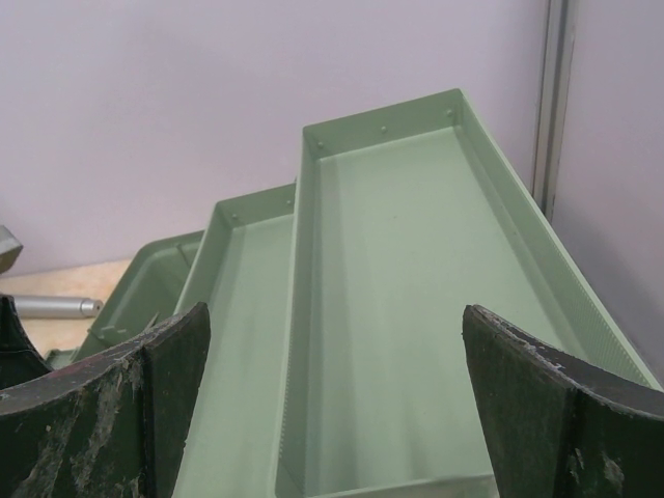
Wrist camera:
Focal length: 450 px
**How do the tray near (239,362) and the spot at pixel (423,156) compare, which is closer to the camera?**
The tray near (239,362).

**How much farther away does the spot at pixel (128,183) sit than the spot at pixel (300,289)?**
0.448 meters.

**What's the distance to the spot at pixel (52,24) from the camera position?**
0.613 meters.

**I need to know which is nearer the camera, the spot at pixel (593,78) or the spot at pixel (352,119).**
The spot at pixel (352,119).

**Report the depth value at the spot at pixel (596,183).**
0.593 meters.

